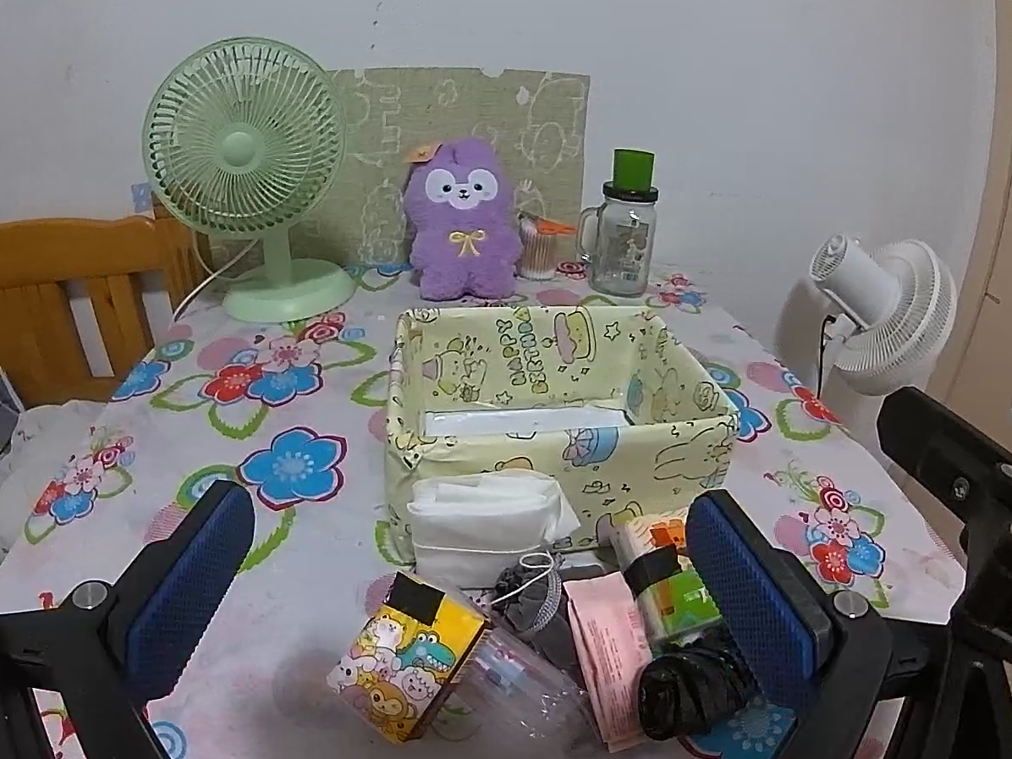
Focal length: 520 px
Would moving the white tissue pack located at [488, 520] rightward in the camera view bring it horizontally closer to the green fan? no
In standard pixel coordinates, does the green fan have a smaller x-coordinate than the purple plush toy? yes
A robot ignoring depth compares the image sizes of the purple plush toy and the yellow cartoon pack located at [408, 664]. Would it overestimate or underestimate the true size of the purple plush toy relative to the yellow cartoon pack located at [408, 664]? underestimate
